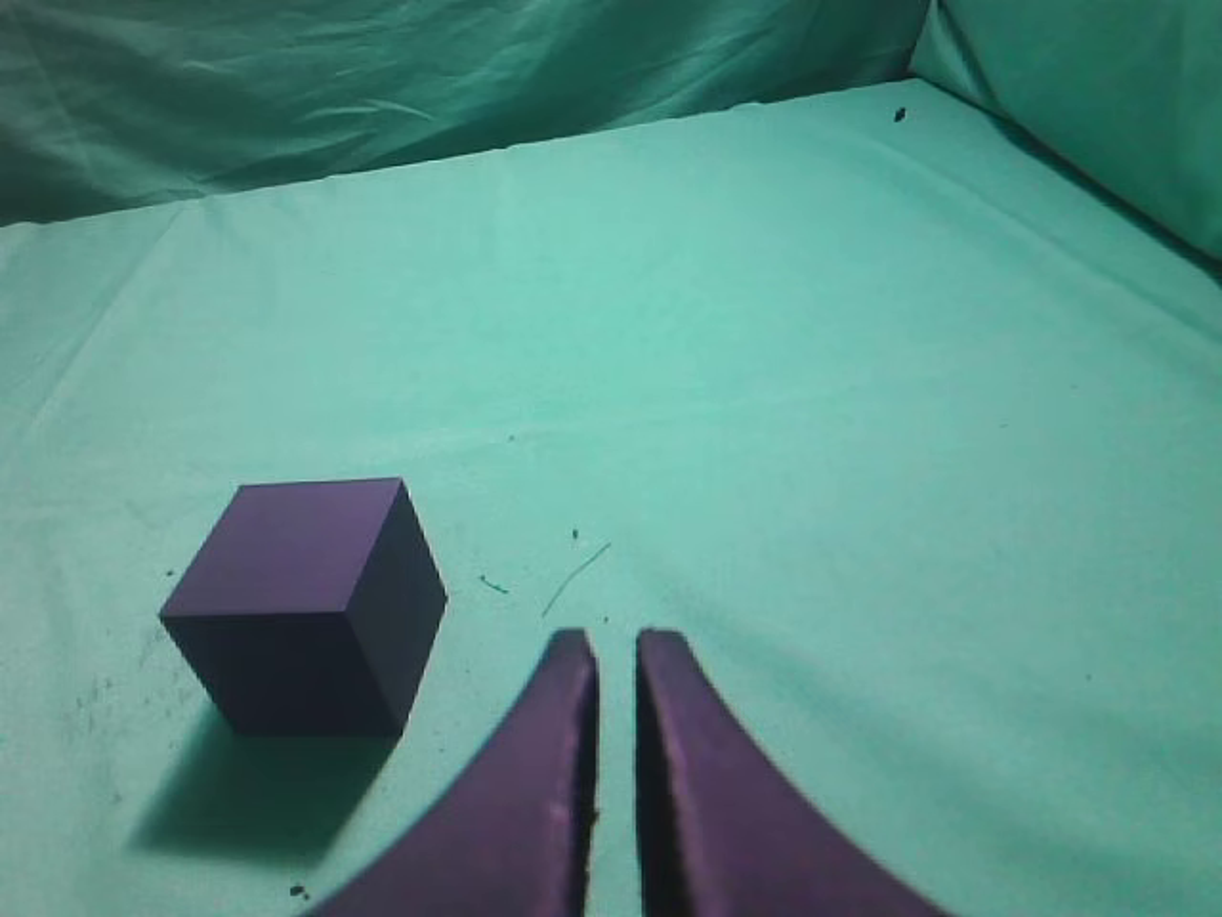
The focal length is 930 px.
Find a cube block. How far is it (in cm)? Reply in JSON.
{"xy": [306, 602], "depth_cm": 24.6}
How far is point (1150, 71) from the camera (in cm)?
42.2
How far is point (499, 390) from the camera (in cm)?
41.6
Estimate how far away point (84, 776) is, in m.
0.29
